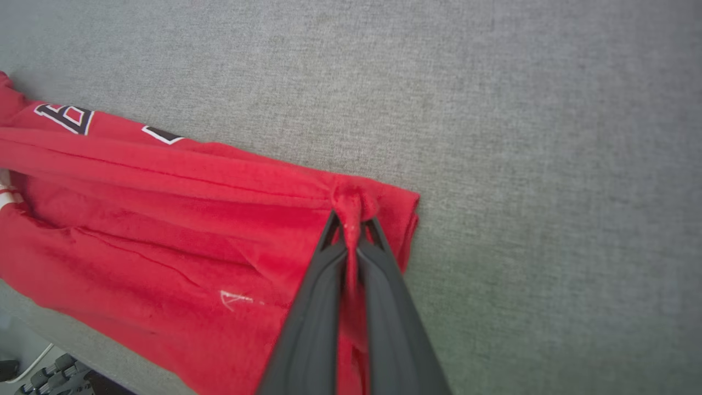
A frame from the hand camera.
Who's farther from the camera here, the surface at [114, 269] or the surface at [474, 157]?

The surface at [114, 269]

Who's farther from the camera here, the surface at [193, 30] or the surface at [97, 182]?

The surface at [193, 30]

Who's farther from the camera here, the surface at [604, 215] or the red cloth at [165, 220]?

The red cloth at [165, 220]

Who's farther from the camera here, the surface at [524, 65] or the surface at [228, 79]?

The surface at [228, 79]

